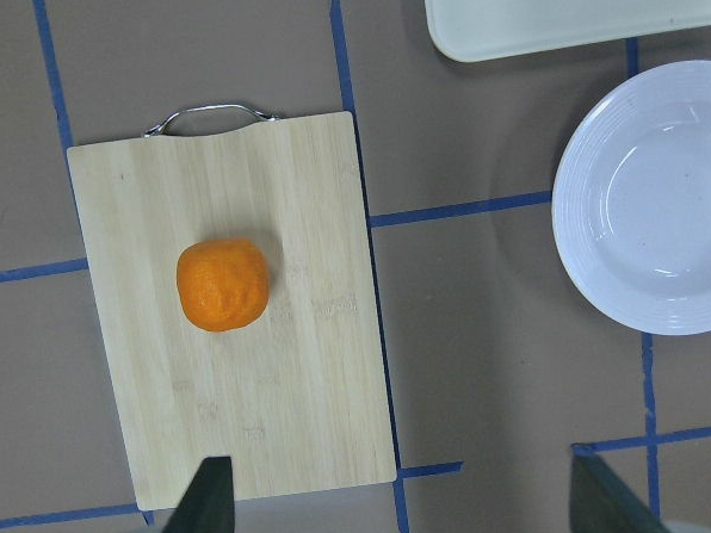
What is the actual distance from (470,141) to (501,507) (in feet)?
1.123

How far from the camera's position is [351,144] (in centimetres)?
46.1

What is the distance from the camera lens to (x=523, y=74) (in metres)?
0.465

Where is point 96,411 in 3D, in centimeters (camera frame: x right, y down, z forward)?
(-23.8, 13.4, 50.5)

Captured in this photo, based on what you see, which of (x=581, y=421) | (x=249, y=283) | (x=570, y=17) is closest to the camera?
(x=249, y=283)

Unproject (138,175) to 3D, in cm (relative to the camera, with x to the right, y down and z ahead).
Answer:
(-18.3, -7.7, 46.7)

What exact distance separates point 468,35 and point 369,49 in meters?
0.082

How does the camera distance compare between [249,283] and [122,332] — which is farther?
[122,332]

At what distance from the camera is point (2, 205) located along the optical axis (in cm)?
47.7

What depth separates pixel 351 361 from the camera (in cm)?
48.8

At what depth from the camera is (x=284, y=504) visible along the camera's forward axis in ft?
1.708

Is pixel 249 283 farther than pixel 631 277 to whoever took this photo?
No

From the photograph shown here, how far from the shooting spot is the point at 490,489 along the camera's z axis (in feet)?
1.710

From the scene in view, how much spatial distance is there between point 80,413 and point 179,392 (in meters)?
0.099

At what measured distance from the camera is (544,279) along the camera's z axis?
0.492 m

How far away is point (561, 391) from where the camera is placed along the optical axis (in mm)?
508

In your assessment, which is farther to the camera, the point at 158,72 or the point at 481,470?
the point at 481,470

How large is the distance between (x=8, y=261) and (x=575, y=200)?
487 mm

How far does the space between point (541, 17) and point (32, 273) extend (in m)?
0.486

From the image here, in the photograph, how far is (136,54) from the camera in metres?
0.461

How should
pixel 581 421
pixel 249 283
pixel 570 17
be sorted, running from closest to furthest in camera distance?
pixel 249 283 < pixel 570 17 < pixel 581 421

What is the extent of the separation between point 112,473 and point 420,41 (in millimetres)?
477

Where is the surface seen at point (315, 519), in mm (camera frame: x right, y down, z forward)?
(-38, 240, 523)
